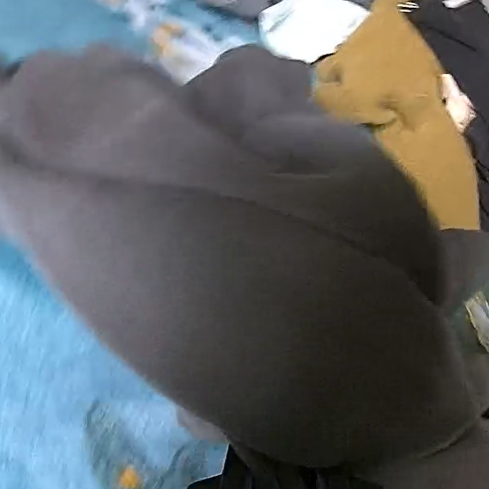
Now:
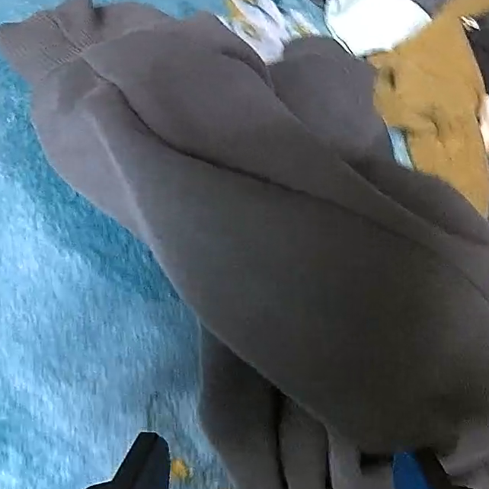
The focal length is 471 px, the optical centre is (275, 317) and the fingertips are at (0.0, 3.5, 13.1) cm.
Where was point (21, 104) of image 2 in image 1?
out of view
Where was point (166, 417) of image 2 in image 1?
[111, 425]
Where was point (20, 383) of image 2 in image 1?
out of view
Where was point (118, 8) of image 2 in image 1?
[27, 63]
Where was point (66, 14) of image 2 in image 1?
out of view
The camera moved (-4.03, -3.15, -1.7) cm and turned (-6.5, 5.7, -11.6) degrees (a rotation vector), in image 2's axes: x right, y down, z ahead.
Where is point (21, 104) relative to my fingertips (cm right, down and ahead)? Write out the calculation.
Same point in image 1: out of view, so can't triangulate
Estimated depth ≈ 15.4 cm
Right of the camera ≈ -10.2 cm
Down from the camera ≈ -8.5 cm
Offset = (right, down, depth) - fingertips = (-10.2, -8.5, 15.4) - (0.0, 3.5, 13.1) = (-10.2, -12.0, 2.3) cm
Is that point where the fingertips would close? no
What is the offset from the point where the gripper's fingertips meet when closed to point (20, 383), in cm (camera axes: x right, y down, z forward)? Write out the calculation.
Same point in image 1: out of view, so can't triangulate
Estimated depth ≈ 13.6 cm
Right of the camera ≈ -8.3 cm
Down from the camera ≈ 2.1 cm
Offset = (right, down, depth) - fingertips = (-8.3, 2.1, 13.6) - (0.0, 3.5, 13.1) = (-8.3, -1.4, 0.5) cm
Is that point where the fingertips would close? no
